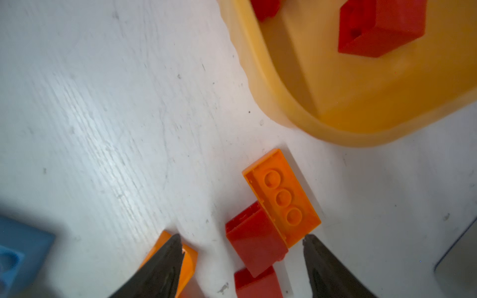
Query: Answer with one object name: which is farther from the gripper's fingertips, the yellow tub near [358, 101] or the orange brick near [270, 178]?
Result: yellow tub
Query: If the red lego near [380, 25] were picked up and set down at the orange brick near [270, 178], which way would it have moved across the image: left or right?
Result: left
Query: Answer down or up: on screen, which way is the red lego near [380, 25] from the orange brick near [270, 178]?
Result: up
